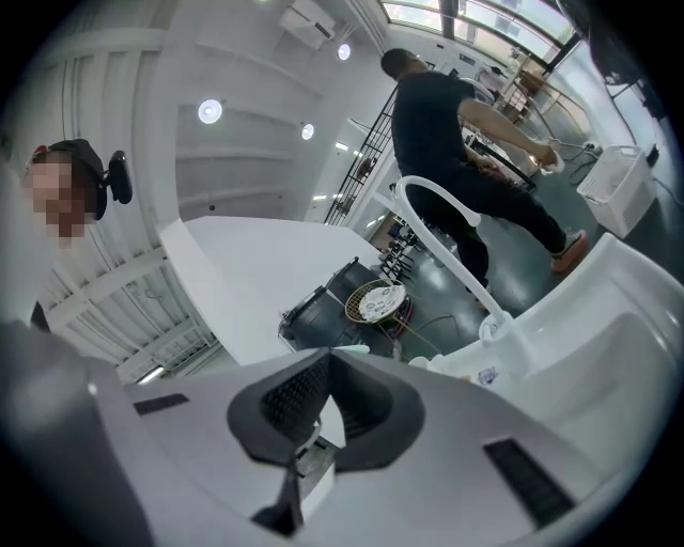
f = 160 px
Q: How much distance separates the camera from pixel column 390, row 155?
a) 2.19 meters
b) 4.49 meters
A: b
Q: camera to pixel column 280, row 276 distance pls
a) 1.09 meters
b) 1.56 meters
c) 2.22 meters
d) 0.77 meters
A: c
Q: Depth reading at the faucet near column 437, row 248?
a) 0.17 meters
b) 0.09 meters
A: a
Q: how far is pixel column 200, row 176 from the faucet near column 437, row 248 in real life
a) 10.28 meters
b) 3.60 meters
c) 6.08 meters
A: c
